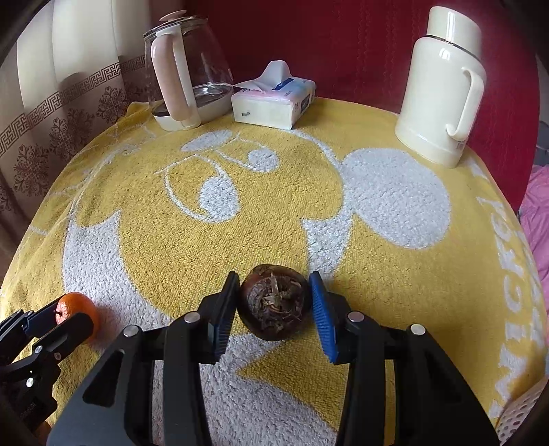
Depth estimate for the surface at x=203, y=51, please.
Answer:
About 233 mm.
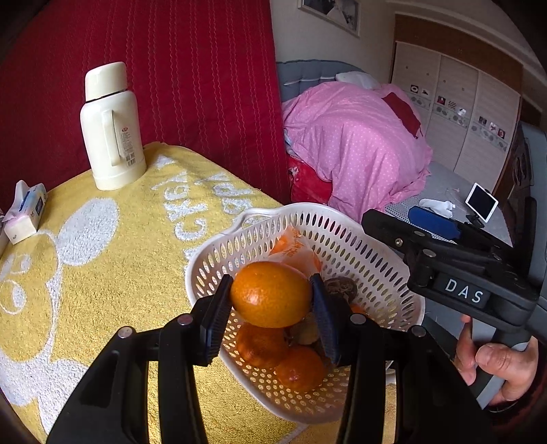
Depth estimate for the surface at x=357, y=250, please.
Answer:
About 203 mm.
